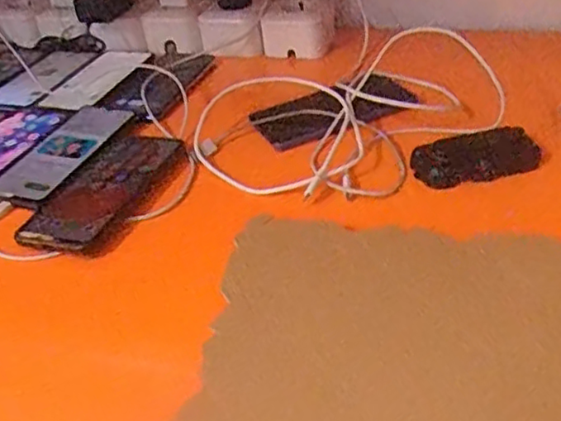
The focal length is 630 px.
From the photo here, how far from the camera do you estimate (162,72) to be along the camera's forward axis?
28.31 inches

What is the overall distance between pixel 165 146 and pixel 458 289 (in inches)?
12.71

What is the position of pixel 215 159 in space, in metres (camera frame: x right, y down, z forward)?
(-0.064, -0.050, 0.618)

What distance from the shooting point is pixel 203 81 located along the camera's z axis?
770 millimetres

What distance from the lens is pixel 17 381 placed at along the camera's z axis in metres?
0.693

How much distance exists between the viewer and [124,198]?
0.552 meters

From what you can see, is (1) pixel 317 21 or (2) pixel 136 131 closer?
(2) pixel 136 131

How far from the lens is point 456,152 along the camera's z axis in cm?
54.9

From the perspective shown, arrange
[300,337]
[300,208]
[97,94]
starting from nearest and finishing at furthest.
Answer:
[300,337], [300,208], [97,94]

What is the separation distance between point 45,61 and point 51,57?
1.9cm

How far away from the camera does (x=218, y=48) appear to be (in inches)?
31.95

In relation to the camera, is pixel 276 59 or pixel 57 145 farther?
pixel 276 59

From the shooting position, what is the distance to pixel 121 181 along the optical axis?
57.6 centimetres

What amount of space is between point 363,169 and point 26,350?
1.288 feet

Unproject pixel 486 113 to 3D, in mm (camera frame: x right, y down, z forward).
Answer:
(198, -93, 607)

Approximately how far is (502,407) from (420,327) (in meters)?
0.074

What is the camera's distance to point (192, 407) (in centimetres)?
36.5

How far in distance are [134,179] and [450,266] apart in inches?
11.47

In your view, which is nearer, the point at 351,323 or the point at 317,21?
the point at 351,323

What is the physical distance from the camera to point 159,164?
1.967 ft

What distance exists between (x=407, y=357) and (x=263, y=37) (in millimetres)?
492

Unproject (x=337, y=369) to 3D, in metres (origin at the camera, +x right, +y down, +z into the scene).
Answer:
(0.040, 0.111, 0.440)

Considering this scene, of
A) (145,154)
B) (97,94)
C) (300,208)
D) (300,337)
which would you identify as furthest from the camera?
(97,94)
